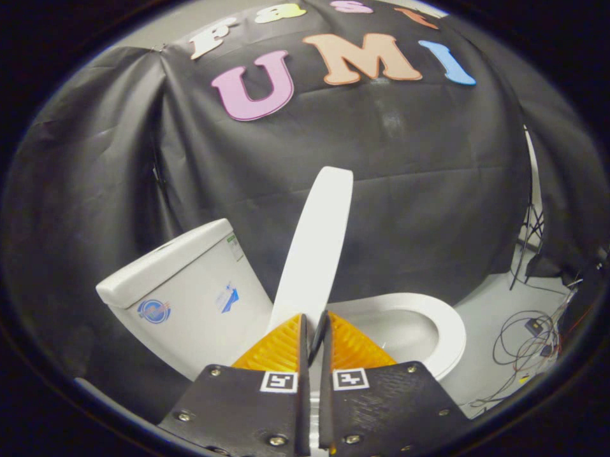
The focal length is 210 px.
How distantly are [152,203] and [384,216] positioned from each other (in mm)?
826

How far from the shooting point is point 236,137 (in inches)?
27.53

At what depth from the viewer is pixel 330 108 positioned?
1.953 ft

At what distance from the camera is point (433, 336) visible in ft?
1.14

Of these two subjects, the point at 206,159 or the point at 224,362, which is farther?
the point at 206,159

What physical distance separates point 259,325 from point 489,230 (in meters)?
0.91

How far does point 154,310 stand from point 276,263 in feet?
2.13

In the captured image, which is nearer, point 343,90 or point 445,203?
point 343,90

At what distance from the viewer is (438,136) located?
0.54 m

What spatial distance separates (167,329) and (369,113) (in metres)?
0.82

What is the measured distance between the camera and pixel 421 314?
407 millimetres

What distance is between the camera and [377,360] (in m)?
0.08

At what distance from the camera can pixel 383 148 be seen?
2.014 feet

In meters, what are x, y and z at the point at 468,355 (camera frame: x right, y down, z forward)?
(0.578, 0.514, 0.426)

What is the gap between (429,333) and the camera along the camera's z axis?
1.192 feet

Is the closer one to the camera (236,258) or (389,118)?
(236,258)

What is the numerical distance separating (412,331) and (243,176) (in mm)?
798

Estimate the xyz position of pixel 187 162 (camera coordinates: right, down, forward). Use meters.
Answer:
(-0.462, -0.299, 0.689)

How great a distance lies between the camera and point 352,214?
2.354 ft

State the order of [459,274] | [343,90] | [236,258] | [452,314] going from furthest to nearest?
1. [459,274]
2. [343,90]
3. [236,258]
4. [452,314]

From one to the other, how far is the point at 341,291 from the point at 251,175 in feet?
2.13

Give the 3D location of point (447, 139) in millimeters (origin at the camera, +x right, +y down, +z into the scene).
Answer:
(486, -361, 535)

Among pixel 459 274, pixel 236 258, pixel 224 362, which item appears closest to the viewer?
pixel 224 362
